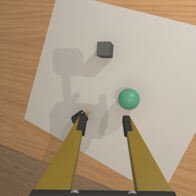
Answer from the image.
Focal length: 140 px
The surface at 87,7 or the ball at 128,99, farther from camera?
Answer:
The surface at 87,7, I'd say.
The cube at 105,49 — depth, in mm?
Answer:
It's about 284 mm away.
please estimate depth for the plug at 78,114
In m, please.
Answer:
Somewhere near 0.320 m.
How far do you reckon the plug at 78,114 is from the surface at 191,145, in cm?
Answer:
It's about 23.6 cm.
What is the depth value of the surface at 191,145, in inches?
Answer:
10.5 in.
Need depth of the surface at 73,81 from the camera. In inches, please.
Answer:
13.6 in from the camera.
